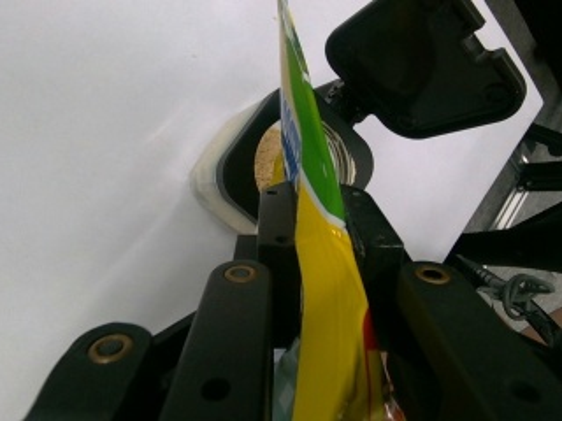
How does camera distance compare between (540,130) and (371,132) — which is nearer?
(371,132)

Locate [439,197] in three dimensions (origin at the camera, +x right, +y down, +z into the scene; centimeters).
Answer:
(14.5, -1.2, 35.0)

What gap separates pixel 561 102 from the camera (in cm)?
136.6

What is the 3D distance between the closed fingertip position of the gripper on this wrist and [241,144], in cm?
8.6

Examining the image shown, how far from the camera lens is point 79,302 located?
9.01 inches

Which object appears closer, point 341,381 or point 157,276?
point 341,381

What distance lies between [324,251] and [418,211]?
0.936ft

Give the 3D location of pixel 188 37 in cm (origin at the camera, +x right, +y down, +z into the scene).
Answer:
(-6.1, -11.5, 25.1)

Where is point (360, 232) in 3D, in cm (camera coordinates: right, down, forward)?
(1.9, 0.5, 8.9)

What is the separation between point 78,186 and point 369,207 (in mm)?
192

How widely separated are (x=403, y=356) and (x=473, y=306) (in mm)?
17

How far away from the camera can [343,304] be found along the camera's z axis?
0.242 feet

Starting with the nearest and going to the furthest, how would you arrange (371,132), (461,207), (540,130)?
(371,132) < (461,207) < (540,130)

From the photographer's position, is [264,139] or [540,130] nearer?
[264,139]

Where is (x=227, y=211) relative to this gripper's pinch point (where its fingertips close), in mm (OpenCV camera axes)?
(-44, -1, 145)

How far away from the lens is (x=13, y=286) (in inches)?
8.42

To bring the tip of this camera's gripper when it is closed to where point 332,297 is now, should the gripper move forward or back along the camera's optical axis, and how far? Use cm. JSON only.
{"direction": "back", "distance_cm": 3.7}

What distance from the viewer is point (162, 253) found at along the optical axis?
0.817 feet

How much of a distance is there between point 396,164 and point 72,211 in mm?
249

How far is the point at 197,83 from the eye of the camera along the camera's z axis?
10.01 inches

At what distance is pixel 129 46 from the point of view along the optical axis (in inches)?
9.26

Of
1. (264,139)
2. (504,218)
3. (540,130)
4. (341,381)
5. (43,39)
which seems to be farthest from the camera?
(504,218)

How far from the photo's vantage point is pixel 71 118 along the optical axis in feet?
0.733

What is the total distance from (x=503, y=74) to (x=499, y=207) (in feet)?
4.522

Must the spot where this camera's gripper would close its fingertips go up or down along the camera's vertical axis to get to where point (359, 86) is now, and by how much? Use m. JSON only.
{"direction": "up", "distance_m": 0.065}

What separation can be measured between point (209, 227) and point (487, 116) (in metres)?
0.176

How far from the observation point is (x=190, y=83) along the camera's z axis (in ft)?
0.828
